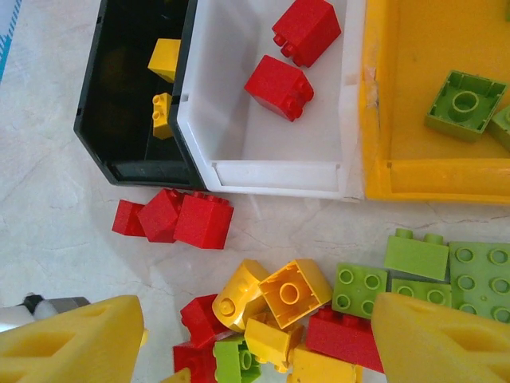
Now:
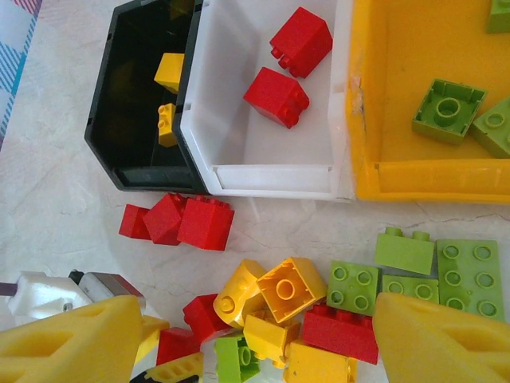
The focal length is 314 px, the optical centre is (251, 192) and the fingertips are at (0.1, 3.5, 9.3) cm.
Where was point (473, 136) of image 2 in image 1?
[491, 132]
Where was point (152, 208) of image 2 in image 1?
[147, 204]
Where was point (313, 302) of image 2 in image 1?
[318, 306]
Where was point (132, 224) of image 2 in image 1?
[126, 221]
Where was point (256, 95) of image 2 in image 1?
[257, 85]
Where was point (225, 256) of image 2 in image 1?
[223, 255]
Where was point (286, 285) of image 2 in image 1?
[290, 289]
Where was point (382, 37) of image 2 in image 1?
[394, 24]
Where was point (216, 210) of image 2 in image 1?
[215, 207]
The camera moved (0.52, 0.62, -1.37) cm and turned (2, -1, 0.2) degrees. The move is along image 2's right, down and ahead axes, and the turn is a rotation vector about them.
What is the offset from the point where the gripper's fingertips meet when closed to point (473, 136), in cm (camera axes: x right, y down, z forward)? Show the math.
Match in image 1: (491, 132)
Lens distortion: small
Without the rotation = (491, 132) rotated by (-2, 1, -0.2) degrees = (498, 142)
Parallax in x = 498 - 473 = 25 px
Pixels from centre = 498 - 251 = 247 px
Depth = (focal length × move right - pixels from centre × move ahead) / parallax = (314 × 0.52 - 247 × (-1.37)) / 25 = (163.28 - (-338.39)) / 25 = 501.67 / 25 = 20.1 cm
Right of the camera ≈ 14.5 cm
Down from the camera ≈ -3.6 cm
From the fingertips = (right, down, depth) - fingertips = (14.5, -3.6, 20.1) - (0.1, 3.5, 9.3) = (14.4, -7.1, 10.8) cm
Would closing now pinch that exact spot? no
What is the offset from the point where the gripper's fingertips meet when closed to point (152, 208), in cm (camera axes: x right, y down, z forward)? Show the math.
Match in image 1: (147, 204)
Lens distortion: small
Without the rotation = (147, 204) rotated by (-2, 1, -0.2) degrees = (153, 215)
Parallax in y = 215 - 208 = 7 px, too small to triangulate
Depth by eye ≈ 29.7 cm
Right of the camera = (x - centre x) × depth / focal length = (152 - 251) × 29.7 / 314 = -9.4 cm
Down from the camera = (y - centre y) × depth / focal length = (208 - 192) × 29.7 / 314 = 1.5 cm
From the fingertips = (right, down, depth) - fingertips = (-9.4, 1.5, 29.7) - (0.1, 3.5, 9.3) = (-9.5, -2.0, 20.4) cm
Would closing now pinch that exact spot? no
